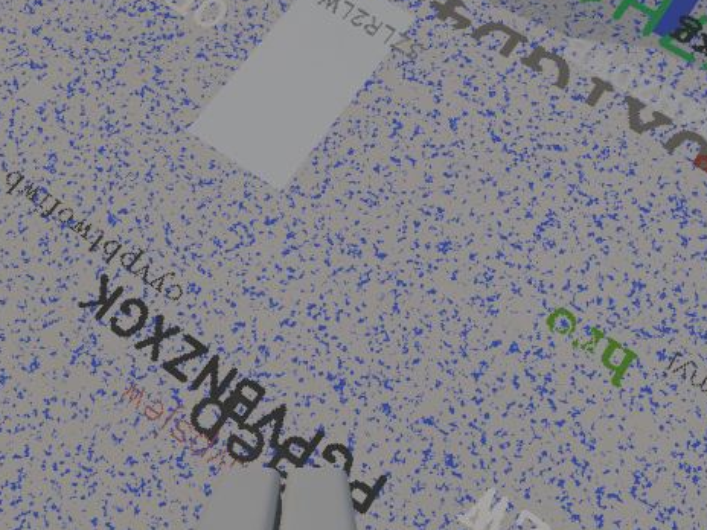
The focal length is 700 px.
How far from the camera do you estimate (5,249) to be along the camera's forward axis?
0.22m

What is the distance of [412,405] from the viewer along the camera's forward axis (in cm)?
21.2

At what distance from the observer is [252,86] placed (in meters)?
0.24

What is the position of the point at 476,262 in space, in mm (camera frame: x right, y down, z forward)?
(39, -1, 225)

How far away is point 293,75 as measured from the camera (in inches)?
9.62

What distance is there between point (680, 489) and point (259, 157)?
16.4 centimetres

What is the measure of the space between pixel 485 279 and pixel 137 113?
0.424ft

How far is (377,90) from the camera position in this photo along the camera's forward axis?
0.24 meters

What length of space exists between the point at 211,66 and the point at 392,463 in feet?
0.48

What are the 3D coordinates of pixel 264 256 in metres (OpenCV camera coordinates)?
(-0.029, -0.003, 0.225)

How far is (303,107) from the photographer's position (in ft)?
0.79

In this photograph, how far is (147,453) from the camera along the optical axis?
0.677ft

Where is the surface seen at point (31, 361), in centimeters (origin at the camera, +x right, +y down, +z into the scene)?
(-9.9, 3.0, 21.3)

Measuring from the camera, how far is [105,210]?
228 millimetres

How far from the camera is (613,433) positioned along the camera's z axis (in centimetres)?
21.0
